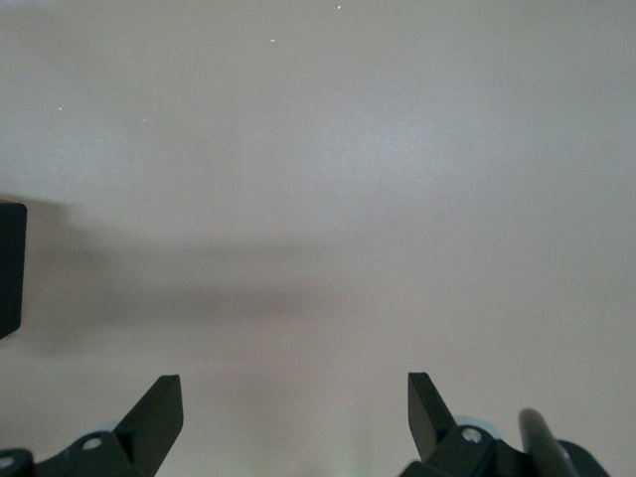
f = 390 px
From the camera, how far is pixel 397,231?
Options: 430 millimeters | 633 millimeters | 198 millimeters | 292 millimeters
633 millimeters
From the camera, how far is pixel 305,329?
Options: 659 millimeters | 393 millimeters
659 millimeters
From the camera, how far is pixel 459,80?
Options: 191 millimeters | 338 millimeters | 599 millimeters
599 millimeters
